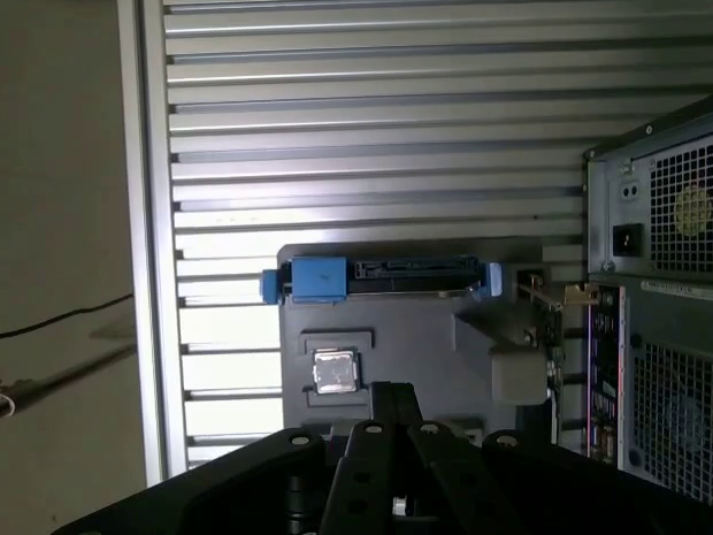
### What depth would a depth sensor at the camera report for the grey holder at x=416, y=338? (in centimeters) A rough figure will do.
37

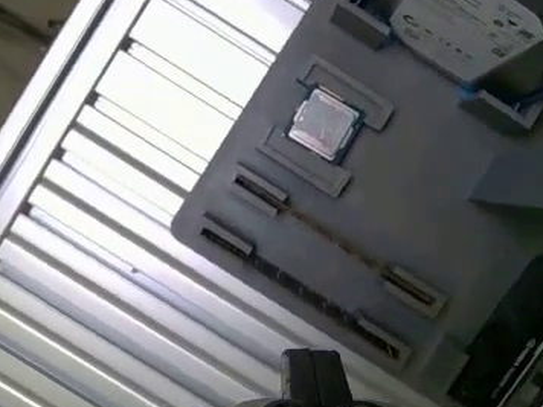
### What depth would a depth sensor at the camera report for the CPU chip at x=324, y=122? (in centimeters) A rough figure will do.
35

